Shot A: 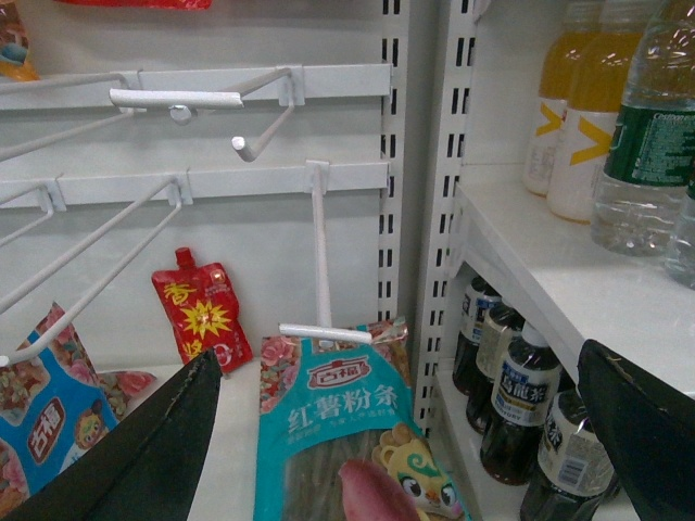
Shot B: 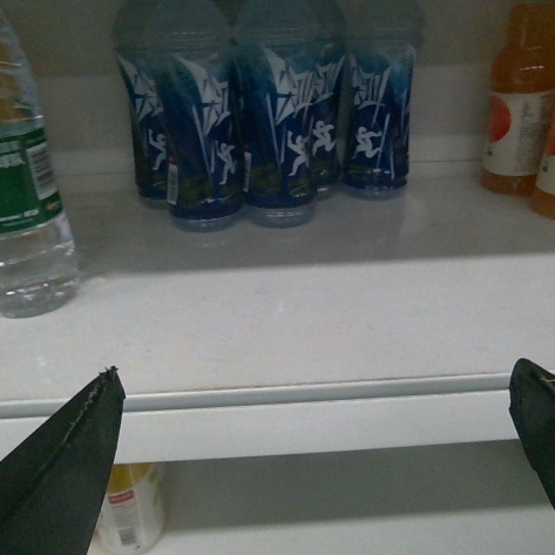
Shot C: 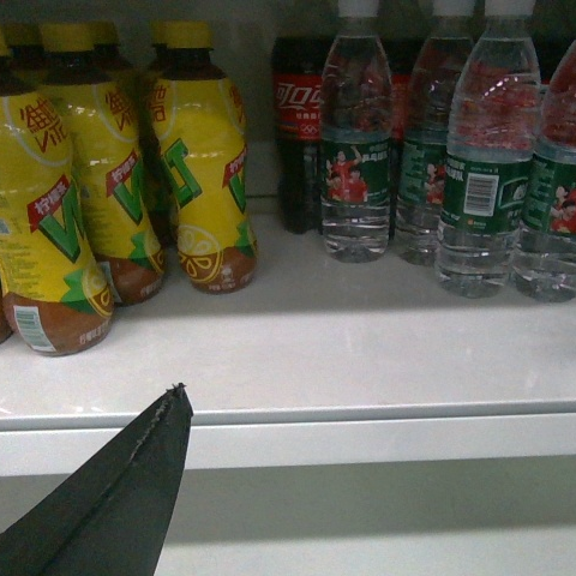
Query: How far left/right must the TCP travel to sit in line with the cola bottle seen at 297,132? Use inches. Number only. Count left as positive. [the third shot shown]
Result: +2.0
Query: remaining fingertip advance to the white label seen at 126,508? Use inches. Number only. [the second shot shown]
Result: 7.7
